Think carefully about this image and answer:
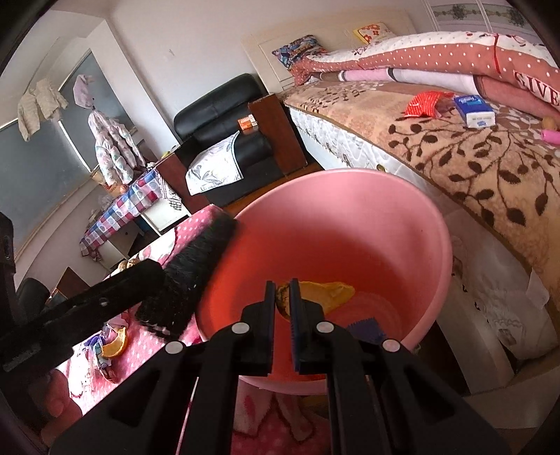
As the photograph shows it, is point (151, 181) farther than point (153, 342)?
Yes

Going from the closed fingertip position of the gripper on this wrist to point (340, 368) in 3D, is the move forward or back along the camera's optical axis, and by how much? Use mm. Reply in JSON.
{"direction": "back", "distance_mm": 75}

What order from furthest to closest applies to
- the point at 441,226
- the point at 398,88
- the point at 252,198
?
the point at 252,198
the point at 398,88
the point at 441,226

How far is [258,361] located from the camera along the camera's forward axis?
0.064 meters

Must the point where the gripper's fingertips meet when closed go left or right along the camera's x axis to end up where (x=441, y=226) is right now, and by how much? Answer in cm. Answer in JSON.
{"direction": "right", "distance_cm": 11.0}

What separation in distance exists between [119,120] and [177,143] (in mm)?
709

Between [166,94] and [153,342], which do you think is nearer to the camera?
[153,342]

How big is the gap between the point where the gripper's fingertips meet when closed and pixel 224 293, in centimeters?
10.4

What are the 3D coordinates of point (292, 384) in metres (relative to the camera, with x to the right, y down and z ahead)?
(0.006, 0.083, 0.095)

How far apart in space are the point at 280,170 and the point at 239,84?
864mm

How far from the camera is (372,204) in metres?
0.220

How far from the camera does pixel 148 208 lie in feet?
4.754

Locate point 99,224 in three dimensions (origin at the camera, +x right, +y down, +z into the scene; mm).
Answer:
(-1567, -51, 1377)

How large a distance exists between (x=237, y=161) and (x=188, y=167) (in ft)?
1.161

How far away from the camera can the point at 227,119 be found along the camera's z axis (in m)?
1.494

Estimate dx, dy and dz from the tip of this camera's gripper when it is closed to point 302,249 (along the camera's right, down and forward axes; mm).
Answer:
(28, -12, 157)

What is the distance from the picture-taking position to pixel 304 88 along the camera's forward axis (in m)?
1.047

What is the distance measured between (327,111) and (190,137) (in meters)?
1.337

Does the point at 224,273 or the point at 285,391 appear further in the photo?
the point at 224,273

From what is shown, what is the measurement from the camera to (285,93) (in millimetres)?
1277

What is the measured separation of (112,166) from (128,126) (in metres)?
0.492

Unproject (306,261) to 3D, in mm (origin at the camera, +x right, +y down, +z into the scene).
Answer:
(35, 42, 292)

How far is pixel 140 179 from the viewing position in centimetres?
131.4

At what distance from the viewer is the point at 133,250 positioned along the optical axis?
180.9cm

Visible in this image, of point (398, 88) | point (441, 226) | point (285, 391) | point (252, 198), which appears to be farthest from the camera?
point (252, 198)

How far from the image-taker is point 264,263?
0.265m

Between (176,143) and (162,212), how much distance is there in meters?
0.701
